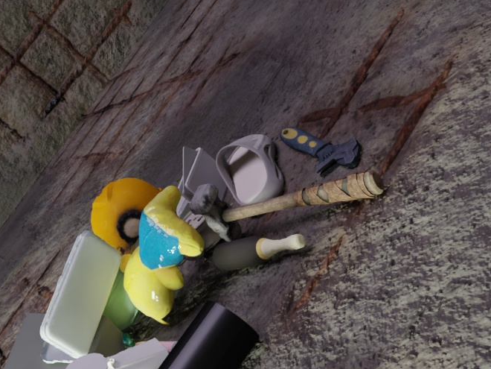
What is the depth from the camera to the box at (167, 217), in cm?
138.3
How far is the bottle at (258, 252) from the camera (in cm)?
102.6
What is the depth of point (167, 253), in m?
1.081
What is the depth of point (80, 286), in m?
1.097
